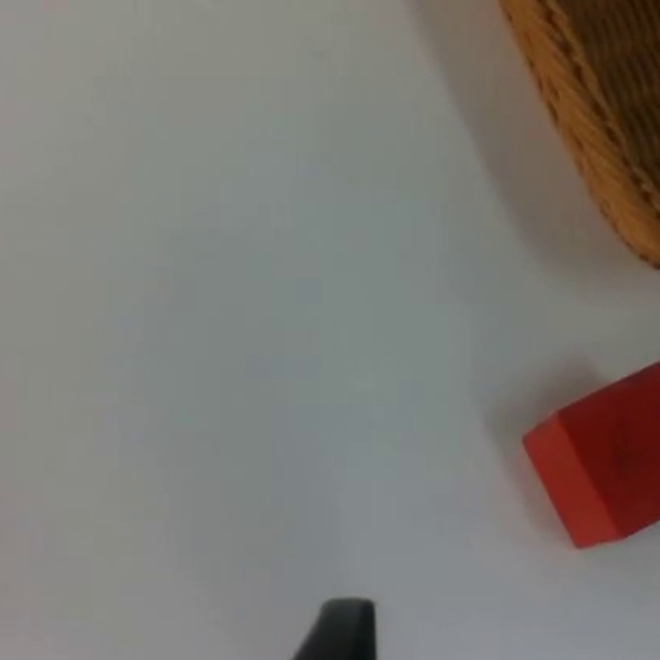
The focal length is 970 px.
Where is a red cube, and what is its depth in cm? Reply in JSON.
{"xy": [630, 451], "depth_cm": 33.3}
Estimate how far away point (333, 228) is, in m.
0.391
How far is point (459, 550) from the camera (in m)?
0.365
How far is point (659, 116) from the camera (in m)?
0.410
